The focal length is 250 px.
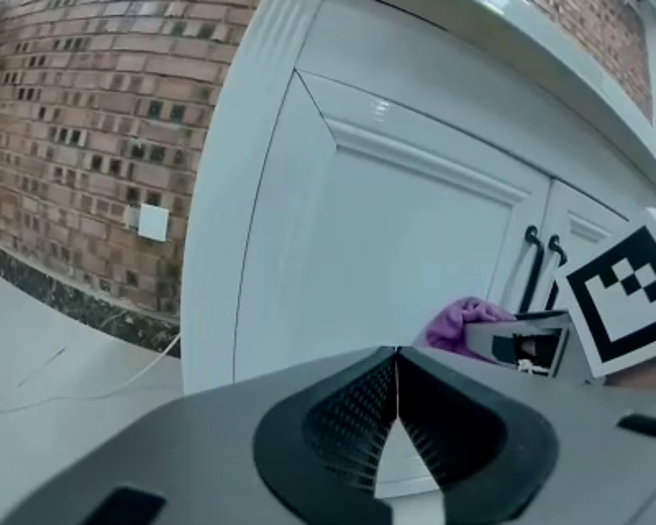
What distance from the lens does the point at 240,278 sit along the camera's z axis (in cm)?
20.5

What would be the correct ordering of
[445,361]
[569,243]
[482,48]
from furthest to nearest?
[569,243] > [482,48] > [445,361]

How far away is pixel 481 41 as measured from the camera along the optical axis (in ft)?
0.469

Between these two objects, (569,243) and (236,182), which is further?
(569,243)

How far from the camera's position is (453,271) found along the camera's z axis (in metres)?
0.215

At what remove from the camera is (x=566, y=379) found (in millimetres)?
90

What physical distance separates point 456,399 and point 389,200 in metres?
0.161

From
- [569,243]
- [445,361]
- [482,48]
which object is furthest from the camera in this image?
[569,243]

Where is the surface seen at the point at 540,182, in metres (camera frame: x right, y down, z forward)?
(0.222, -0.082, 0.191)

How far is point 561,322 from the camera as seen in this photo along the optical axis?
102 millimetres

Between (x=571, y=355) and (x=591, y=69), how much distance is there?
0.287 meters

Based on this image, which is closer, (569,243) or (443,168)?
(443,168)

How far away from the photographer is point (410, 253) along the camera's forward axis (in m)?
0.209

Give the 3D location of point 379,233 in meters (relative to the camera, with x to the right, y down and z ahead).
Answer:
(0.043, -0.024, 0.203)

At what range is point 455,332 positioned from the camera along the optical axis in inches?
8.27

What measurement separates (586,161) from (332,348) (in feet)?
1.209

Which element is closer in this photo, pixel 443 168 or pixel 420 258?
pixel 443 168

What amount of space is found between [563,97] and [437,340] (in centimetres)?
30.5

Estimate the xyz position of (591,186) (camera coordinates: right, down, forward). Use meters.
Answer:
(0.324, -0.089, 0.188)

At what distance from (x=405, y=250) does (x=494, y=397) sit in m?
0.159

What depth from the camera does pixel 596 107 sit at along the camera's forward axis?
0.135 metres

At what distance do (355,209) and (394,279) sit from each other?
0.236 feet

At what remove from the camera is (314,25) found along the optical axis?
153mm
